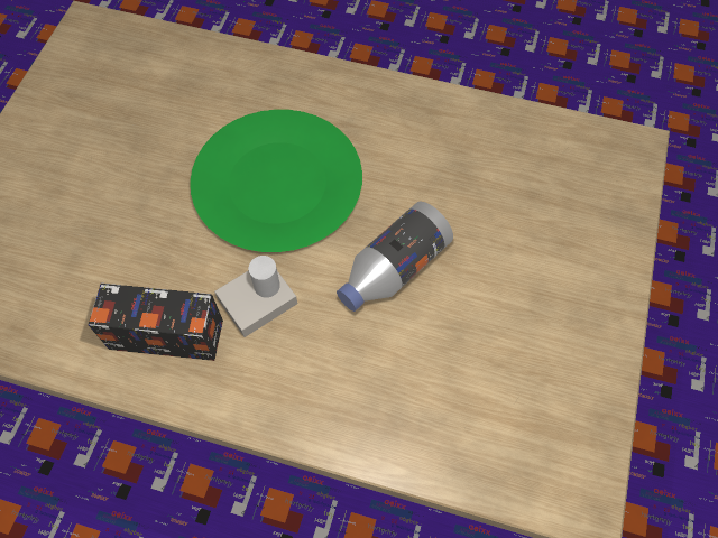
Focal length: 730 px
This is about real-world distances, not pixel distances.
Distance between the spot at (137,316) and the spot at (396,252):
28.0 cm
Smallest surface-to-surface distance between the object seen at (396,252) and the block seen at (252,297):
4.6 cm
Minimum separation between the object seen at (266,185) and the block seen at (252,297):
1.1 cm
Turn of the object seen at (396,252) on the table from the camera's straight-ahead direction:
45°
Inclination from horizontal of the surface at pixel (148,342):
90°
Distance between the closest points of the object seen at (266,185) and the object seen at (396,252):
5.1 cm
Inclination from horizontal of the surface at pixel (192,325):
0°
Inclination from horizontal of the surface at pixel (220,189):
20°
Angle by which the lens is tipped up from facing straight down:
27°
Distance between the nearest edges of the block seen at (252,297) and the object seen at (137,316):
0.9 cm
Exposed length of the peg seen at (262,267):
4.5 cm
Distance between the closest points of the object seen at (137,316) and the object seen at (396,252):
13.0 cm
